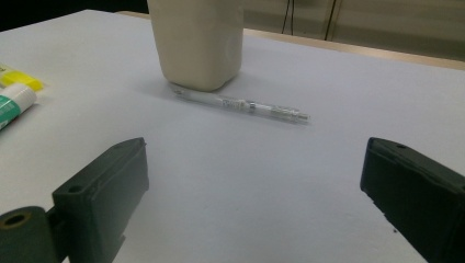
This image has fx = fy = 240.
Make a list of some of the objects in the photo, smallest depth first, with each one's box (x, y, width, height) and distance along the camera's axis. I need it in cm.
1. green and white tube: [0, 83, 36, 46], 23.1 cm
2. beige plastic container: [148, 0, 95, 91], 23.5 cm
3. clear plastic pen: [172, 88, 137, 35], 23.7 cm

